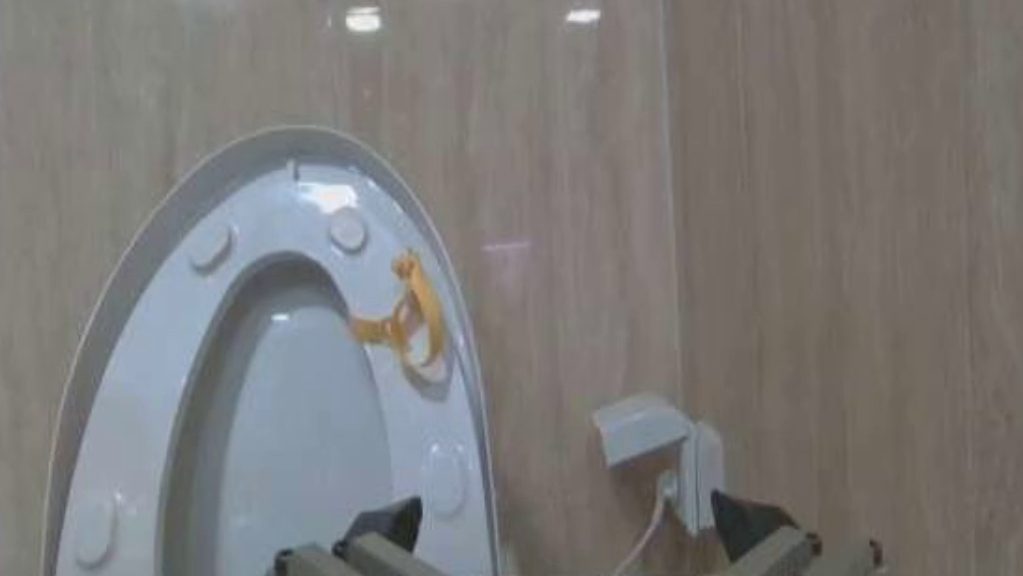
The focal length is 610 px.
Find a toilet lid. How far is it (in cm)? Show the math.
Pixel: (230, 427)
Edges: (55, 448), (487, 448)
Size in pixels = 487 - 55 = 432 px
Physical size ≈ 37.2 cm
Depth = focal length * physical size / size in pixels = 610 * 37.2 / 432 = 52.5 cm
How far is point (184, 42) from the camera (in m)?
0.814
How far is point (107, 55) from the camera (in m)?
0.804
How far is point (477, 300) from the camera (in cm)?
87.1
